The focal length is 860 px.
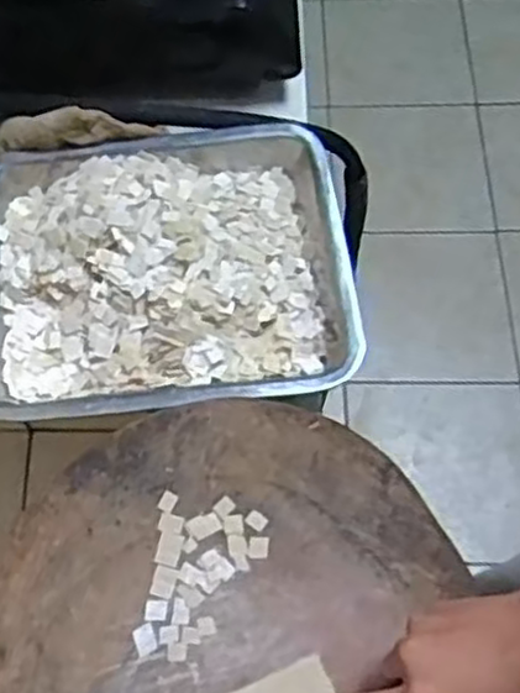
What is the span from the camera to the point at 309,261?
2.320 ft

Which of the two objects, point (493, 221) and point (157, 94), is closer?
point (157, 94)

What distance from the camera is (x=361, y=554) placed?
1.908 feet

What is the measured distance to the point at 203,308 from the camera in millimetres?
652

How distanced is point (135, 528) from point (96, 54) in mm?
403

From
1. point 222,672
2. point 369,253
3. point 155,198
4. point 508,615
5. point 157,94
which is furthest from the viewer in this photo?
point 369,253

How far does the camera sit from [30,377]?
66.3 cm

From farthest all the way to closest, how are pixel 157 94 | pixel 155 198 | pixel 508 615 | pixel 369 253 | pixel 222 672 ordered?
1. pixel 369 253
2. pixel 157 94
3. pixel 155 198
4. pixel 222 672
5. pixel 508 615

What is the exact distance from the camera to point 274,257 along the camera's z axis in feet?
2.273

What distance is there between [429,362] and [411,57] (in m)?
0.647

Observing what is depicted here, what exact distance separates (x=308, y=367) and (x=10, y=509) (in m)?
0.420

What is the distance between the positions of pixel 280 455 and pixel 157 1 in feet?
1.234

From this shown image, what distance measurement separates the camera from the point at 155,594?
1.861ft

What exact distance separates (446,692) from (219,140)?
455mm

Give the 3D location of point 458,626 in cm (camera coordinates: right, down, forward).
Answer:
(10.3, 14.6, 48.1)

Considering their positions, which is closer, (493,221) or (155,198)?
(155,198)

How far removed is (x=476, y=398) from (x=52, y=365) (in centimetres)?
96.4

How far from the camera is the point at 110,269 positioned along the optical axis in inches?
26.23

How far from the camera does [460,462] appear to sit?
1440mm

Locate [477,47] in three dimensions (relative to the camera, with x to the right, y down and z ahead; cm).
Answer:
(43.1, -60.2, 172.1)

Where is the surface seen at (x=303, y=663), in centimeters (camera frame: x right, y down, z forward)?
(2.5, 19.5, 55.6)

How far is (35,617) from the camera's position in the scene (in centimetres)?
56.0

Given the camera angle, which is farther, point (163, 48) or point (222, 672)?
point (163, 48)
